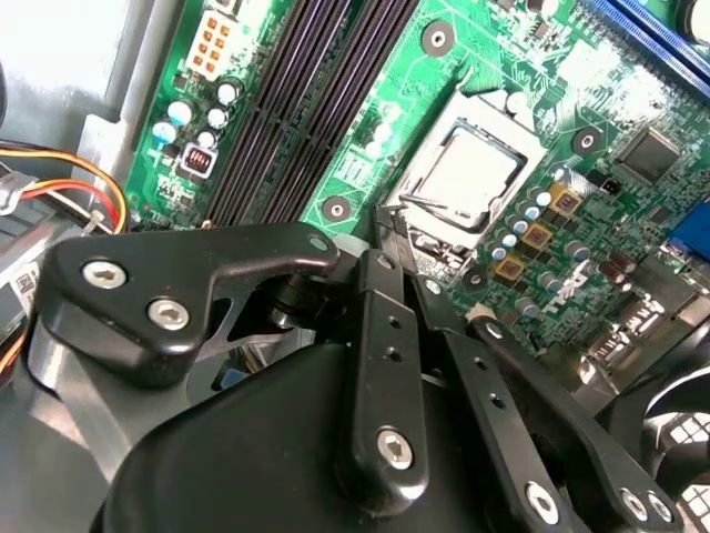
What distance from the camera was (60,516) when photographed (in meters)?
0.182

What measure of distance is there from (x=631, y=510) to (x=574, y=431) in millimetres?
19

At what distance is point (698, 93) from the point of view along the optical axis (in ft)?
0.557

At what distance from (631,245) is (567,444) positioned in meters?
0.148

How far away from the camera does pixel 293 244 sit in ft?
0.355

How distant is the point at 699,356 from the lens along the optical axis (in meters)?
0.170

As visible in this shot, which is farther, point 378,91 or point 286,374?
point 378,91

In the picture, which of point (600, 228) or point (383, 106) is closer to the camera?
point (383, 106)

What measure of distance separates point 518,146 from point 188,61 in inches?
4.90

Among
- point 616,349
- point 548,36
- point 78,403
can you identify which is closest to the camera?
point 78,403

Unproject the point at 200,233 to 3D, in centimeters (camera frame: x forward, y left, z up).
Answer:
(9.3, 3.2, 0.7)

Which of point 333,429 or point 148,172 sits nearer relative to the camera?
point 333,429

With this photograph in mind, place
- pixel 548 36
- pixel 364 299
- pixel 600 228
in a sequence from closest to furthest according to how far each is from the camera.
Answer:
pixel 364 299, pixel 548 36, pixel 600 228

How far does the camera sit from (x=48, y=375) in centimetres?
7.1

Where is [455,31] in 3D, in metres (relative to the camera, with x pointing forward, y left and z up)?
(0.154, -0.036, 0.082)

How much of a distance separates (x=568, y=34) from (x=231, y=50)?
0.395 feet

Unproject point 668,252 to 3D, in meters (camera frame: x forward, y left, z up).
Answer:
(0.206, -0.149, 0.006)

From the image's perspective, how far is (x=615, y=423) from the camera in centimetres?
17.8

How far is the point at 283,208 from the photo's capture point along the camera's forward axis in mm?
180

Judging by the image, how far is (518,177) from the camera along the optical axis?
0.582 ft

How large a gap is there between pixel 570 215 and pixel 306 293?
141 mm

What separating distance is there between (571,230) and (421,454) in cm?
16.6

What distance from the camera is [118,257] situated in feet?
0.246
